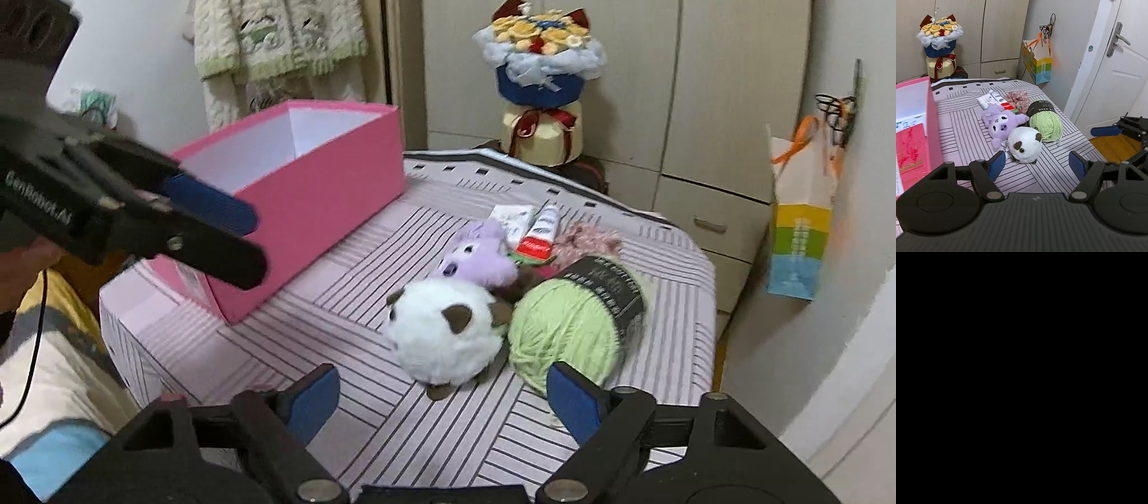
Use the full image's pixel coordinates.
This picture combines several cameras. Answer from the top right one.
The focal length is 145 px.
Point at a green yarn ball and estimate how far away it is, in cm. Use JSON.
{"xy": [1045, 124], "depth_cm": 33.3}
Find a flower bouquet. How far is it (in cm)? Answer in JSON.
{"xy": [939, 44], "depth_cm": 53.2}
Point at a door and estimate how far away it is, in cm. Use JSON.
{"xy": [1117, 64], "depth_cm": 78.2}
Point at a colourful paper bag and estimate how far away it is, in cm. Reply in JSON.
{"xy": [1038, 62], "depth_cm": 77.9}
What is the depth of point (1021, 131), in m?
0.28
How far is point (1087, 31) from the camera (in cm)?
58.3
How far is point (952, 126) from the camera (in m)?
0.34
